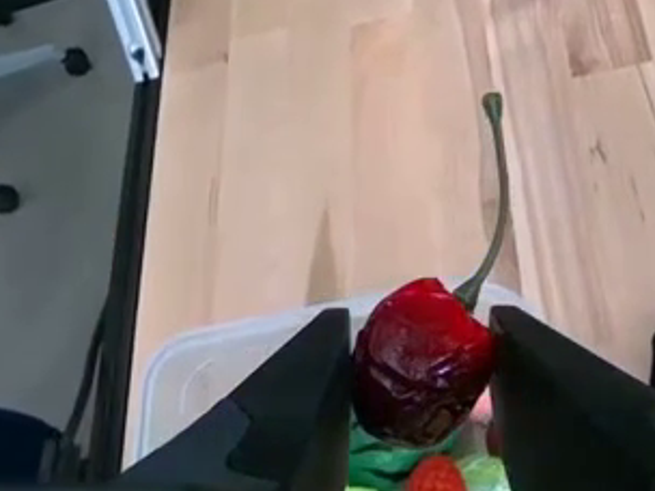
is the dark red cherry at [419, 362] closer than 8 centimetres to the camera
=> no
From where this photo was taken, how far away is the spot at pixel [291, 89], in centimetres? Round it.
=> The camera is 45 centimetres from the spot at pixel [291, 89].
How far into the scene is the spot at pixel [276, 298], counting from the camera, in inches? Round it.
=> 16 inches.
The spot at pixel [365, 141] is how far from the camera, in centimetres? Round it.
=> The camera is 42 centimetres from the spot at pixel [365, 141].
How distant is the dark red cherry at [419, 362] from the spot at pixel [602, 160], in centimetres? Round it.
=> 30 centimetres
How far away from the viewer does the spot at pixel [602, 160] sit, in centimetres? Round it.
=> The spot at pixel [602, 160] sits about 36 centimetres away.
